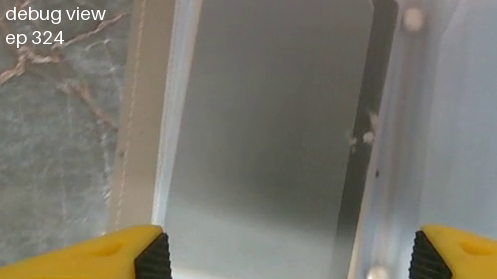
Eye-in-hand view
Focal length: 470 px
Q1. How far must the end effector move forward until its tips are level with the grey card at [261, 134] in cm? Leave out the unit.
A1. 4.1

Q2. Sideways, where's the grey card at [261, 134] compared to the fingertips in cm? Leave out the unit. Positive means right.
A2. -0.8

